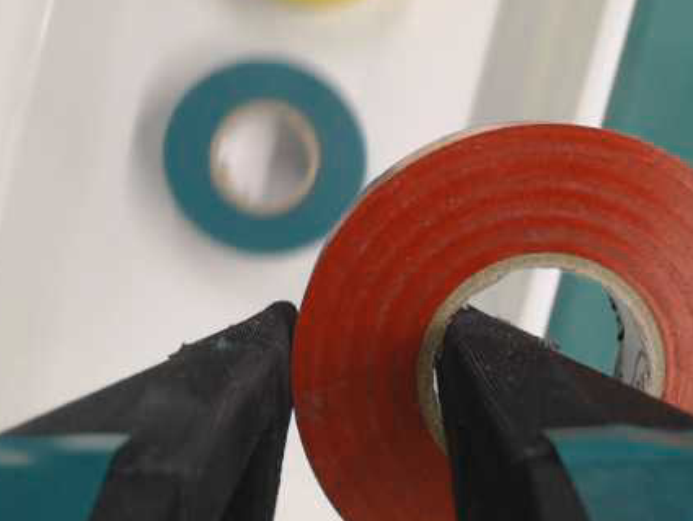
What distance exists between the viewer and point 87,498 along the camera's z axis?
0.271 ft

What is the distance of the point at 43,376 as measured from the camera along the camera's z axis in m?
0.386

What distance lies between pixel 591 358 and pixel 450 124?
0.100 m

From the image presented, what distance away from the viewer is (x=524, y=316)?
0.344 metres

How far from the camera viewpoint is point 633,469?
8.5 cm

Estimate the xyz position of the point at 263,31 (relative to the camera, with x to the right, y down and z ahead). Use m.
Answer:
(-0.030, -0.084, 0.387)

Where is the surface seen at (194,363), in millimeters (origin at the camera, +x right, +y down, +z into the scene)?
(-19, 13, 130)

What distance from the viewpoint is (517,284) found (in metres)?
0.352

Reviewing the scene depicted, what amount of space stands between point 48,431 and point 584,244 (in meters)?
0.078

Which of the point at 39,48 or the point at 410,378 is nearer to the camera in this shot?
the point at 410,378

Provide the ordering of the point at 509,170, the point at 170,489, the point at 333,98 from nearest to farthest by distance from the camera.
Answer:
1. the point at 170,489
2. the point at 509,170
3. the point at 333,98

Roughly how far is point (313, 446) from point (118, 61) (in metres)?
0.267

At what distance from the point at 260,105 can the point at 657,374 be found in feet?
0.802

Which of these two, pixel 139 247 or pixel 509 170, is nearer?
pixel 509 170

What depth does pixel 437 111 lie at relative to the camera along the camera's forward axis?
0.386 meters

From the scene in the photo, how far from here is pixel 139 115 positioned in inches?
15.21

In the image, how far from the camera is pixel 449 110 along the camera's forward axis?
38.6 centimetres

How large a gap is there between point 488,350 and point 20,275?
0.289 metres

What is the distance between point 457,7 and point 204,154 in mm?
108

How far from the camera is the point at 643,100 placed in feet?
1.260

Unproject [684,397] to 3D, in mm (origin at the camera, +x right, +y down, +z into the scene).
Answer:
(47, 19, 145)

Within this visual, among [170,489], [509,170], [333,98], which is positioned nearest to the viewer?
[170,489]
